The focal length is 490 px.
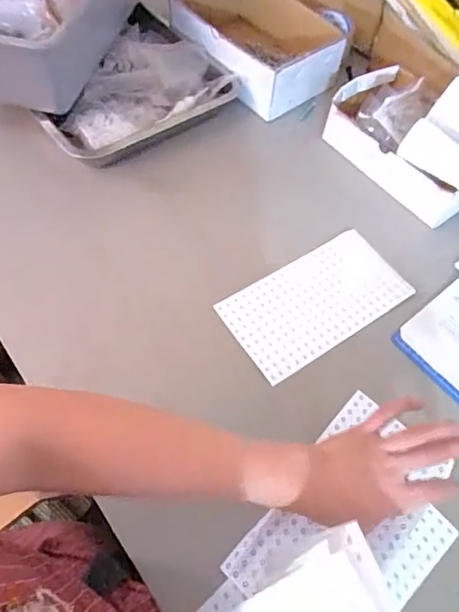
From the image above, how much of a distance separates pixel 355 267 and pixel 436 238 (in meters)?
0.15

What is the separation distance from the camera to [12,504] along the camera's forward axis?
0.54m

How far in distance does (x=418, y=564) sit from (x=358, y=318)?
0.27 meters

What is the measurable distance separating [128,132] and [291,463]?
1.660ft

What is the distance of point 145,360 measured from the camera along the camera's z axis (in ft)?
2.85

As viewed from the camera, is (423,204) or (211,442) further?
(423,204)

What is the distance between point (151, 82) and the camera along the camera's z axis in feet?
2.40

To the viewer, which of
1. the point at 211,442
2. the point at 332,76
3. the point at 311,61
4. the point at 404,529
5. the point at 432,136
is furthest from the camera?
the point at 332,76

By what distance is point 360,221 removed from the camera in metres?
0.73

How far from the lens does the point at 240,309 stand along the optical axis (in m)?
0.60

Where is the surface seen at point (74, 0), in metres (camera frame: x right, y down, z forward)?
(-0.206, -0.406, 0.651)

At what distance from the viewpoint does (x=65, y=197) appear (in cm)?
73.7

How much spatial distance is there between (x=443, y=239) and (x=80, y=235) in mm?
545

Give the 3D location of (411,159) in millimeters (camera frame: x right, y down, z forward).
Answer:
(245, -198, 641)

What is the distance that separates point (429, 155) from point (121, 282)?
50.5 centimetres

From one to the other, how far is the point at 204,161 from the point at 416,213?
334 mm

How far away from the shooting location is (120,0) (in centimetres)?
76.7

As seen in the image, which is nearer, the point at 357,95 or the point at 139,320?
the point at 357,95

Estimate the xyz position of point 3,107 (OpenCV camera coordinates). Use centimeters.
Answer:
(-32.0, -28.2, 70.4)

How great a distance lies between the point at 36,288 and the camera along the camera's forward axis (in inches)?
32.09

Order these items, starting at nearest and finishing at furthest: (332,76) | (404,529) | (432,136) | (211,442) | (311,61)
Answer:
(211,442), (404,529), (432,136), (311,61), (332,76)

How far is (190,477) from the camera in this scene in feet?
1.28

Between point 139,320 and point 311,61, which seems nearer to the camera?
point 311,61
